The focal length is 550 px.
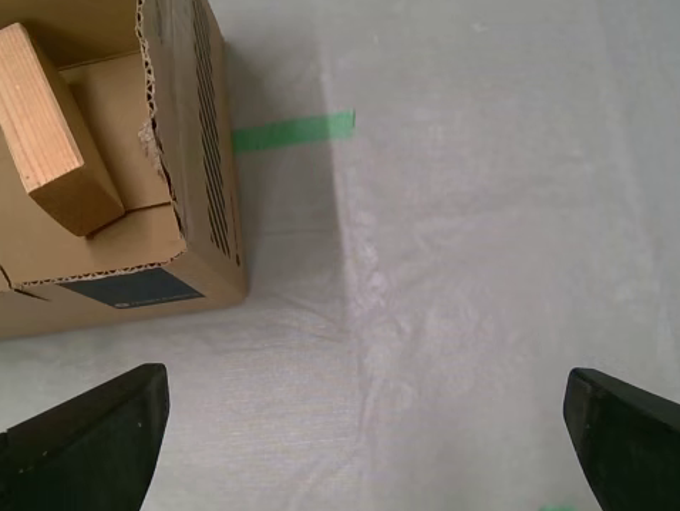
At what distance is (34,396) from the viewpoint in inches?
13.52

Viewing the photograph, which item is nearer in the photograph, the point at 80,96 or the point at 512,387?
the point at 512,387

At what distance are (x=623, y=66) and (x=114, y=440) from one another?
402 millimetres

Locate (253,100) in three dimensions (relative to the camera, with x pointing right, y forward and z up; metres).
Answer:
(-0.061, 0.392, 0.108)

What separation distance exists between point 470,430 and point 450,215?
133 millimetres

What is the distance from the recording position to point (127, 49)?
0.399m

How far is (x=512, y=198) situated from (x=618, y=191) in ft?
0.213

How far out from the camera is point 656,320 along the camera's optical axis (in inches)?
12.93

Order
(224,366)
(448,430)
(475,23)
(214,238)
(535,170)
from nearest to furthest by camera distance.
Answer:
(214,238) → (448,430) → (224,366) → (535,170) → (475,23)

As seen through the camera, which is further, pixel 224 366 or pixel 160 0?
pixel 224 366

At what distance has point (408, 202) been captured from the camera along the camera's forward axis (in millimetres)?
362

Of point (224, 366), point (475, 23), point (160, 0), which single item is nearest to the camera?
point (160, 0)

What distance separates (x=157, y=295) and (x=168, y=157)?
0.371ft

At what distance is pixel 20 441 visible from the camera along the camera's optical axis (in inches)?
2.70

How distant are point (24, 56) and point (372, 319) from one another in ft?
0.886

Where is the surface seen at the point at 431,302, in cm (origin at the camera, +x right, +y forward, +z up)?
(5.6, 34.0, -2.9)

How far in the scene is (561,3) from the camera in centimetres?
39.5

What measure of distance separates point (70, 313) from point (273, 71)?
215mm

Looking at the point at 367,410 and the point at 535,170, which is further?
the point at 535,170

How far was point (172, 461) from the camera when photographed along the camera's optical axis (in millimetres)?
324

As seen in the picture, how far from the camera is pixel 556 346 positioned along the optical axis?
32.7 centimetres

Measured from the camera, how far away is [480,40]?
392mm

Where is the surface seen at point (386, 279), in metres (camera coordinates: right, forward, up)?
(0.029, 0.347, -0.016)
